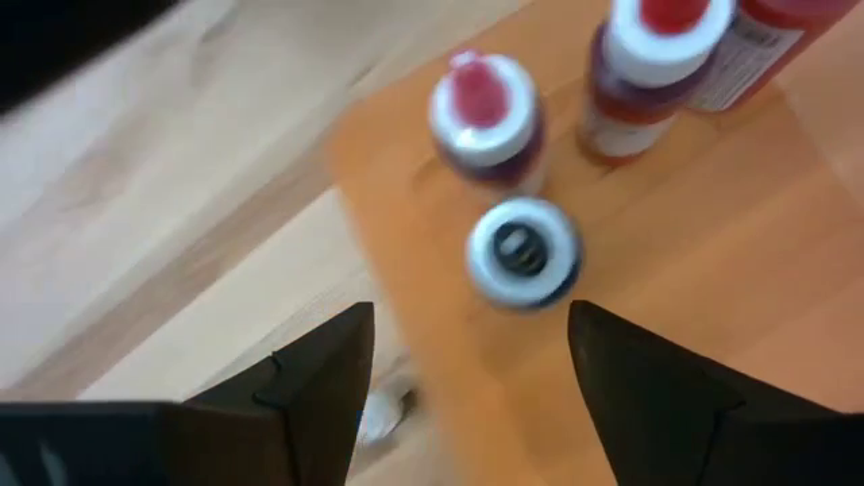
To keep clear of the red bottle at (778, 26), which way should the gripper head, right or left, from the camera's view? left
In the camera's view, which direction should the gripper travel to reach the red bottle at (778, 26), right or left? right
